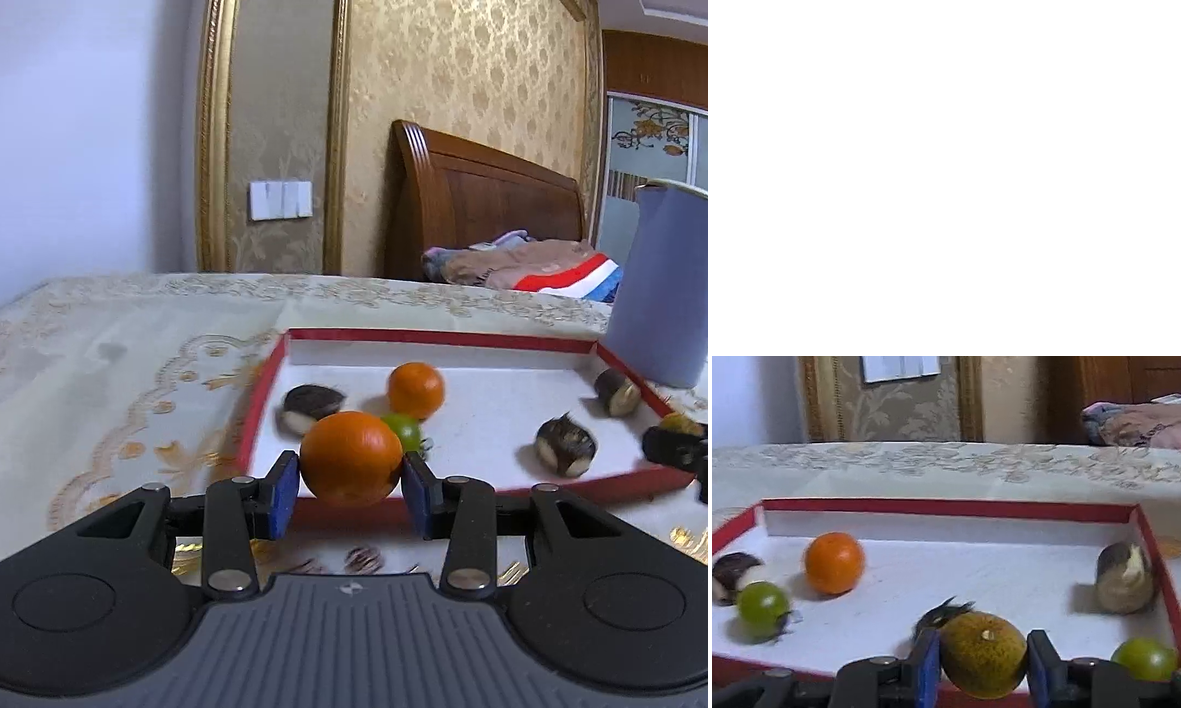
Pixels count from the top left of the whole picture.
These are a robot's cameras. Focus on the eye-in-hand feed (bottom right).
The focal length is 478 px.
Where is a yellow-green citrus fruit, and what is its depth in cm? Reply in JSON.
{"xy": [984, 654], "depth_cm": 12.5}
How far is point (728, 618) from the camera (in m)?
0.281
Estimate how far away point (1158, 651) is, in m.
0.200
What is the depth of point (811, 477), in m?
0.532
